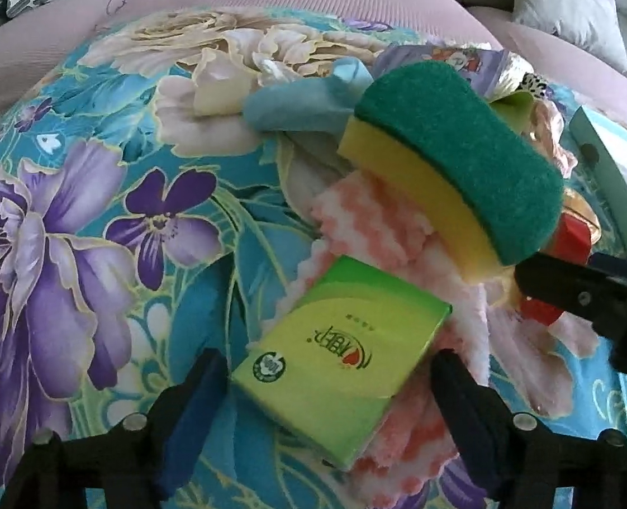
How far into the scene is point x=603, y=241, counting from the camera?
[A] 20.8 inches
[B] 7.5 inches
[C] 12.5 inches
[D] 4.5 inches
[B] 7.5 inches
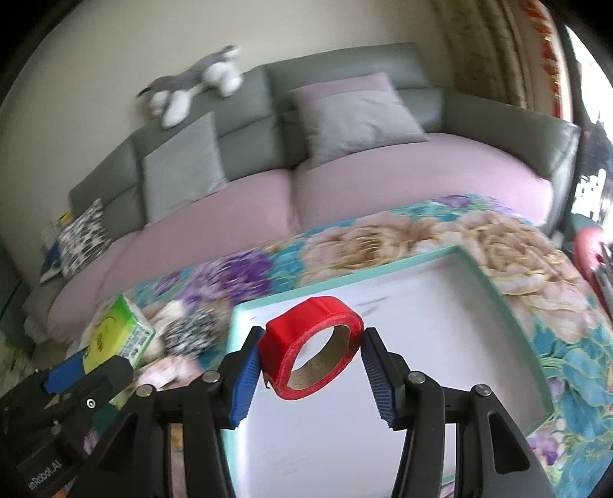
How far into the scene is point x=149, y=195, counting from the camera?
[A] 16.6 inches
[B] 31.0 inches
[B] 31.0 inches
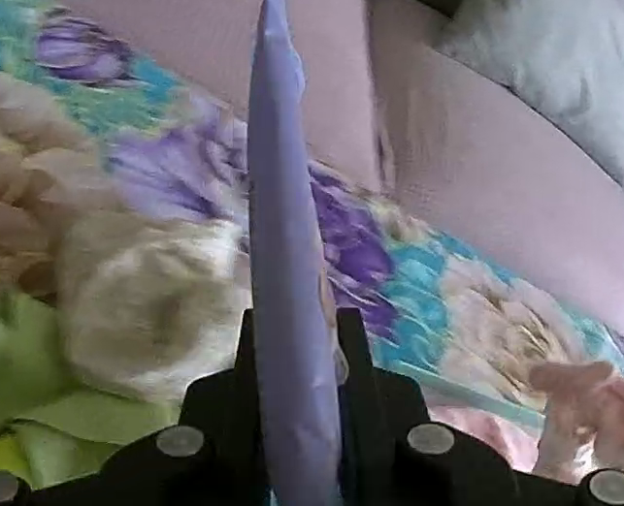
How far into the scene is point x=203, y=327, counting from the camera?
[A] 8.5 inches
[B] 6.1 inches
[A] 8.5 inches
